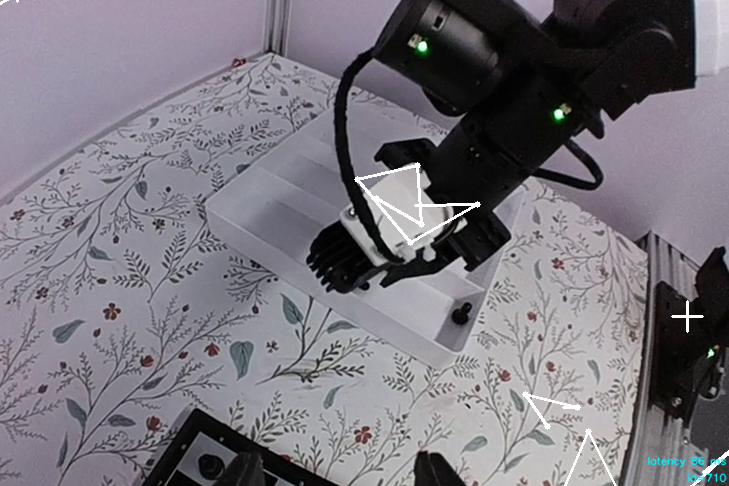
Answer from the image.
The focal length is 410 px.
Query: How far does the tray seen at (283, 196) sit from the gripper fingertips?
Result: approximately 36.2cm
